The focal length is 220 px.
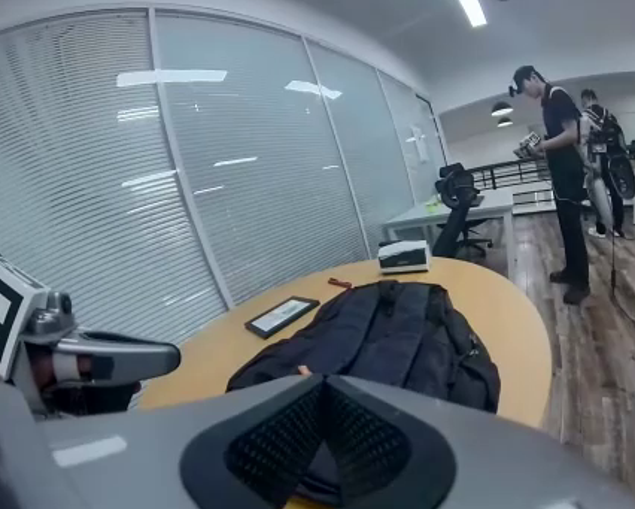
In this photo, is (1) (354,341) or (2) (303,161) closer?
(1) (354,341)

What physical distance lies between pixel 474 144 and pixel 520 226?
77.75 inches

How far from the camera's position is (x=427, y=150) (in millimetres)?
2991

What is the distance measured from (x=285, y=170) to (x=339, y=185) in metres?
0.458

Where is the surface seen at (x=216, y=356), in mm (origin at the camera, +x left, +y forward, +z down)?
(279, 557, 276)

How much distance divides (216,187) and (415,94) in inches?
140.71

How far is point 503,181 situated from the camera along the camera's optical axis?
3.588 metres

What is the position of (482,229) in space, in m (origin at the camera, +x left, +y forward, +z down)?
(-2.828, 3.348, -0.467)

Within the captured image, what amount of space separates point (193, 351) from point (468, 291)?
80.4 centimetres

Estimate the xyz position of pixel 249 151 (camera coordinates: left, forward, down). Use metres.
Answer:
(0.359, 1.122, -0.546)

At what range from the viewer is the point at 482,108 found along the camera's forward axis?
3.272 metres

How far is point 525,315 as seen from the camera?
316 millimetres

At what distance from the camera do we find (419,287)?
17.09 inches

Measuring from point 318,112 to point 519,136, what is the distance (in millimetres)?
4356

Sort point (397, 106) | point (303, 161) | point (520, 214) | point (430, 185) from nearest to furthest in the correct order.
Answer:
point (303, 161) < point (397, 106) < point (430, 185) < point (520, 214)

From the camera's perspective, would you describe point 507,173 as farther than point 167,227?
Yes

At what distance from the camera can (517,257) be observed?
2028 millimetres

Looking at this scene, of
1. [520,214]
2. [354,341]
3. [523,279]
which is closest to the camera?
[354,341]

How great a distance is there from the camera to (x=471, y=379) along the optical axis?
0.206m

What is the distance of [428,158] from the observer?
2.969m

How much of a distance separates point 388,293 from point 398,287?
3.1 cm

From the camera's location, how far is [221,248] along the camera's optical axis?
3.277ft

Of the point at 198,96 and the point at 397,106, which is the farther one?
the point at 397,106
